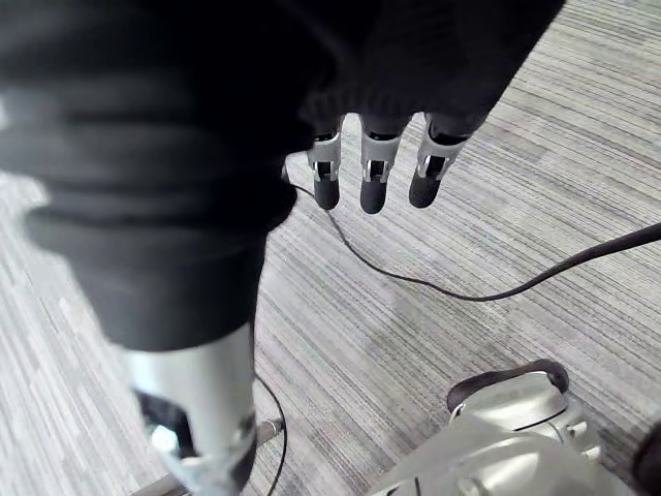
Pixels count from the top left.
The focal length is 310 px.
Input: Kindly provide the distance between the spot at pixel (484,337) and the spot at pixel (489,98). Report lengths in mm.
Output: 508 mm
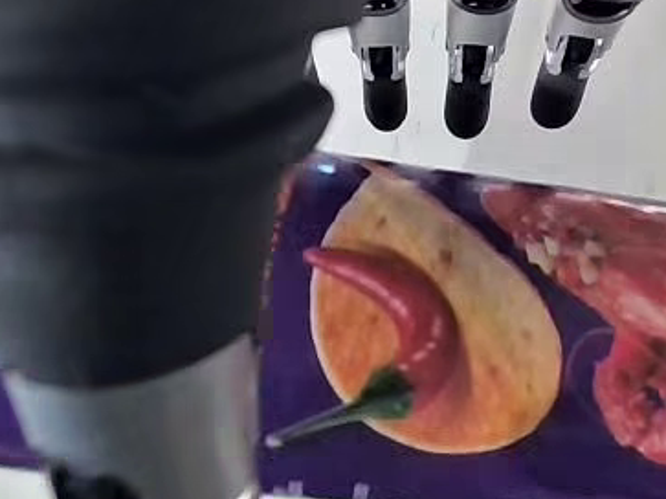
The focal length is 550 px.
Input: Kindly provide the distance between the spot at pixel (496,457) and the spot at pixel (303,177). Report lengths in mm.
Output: 69 mm
